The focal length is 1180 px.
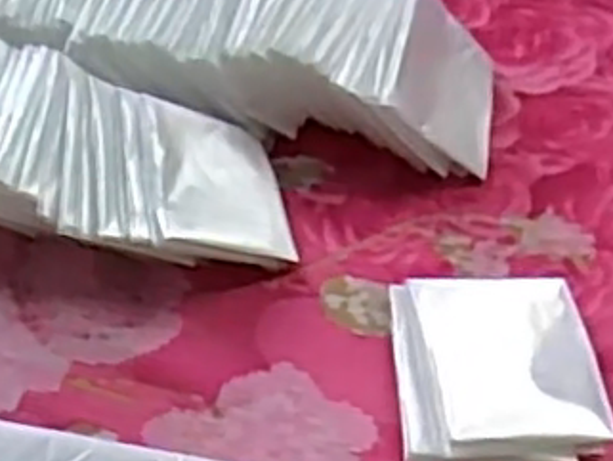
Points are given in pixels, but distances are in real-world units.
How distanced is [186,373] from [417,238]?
124mm

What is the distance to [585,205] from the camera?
55.0cm

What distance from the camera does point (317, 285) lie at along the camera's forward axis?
50.7 cm

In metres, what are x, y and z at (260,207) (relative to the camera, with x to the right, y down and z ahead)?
(-0.021, -0.010, 0.524)

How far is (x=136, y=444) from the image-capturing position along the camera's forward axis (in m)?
0.440

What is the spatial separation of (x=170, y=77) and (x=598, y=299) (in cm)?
21.2

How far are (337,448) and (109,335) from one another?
0.105 meters

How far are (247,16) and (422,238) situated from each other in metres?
0.134

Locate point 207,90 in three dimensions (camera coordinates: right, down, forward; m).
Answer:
(-0.047, -0.064, 0.556)

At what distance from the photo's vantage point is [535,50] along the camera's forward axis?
2.042 ft

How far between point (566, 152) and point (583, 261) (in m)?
0.068

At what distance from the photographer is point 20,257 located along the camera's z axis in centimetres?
50.8

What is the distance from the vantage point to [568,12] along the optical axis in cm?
64.6

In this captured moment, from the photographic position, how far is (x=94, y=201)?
497 millimetres

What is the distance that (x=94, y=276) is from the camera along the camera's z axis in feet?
1.657

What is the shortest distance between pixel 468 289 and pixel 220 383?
4.27 inches

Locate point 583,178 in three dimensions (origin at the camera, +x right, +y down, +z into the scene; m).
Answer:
(0.123, -0.022, 0.563)

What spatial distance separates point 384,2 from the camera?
57.2cm
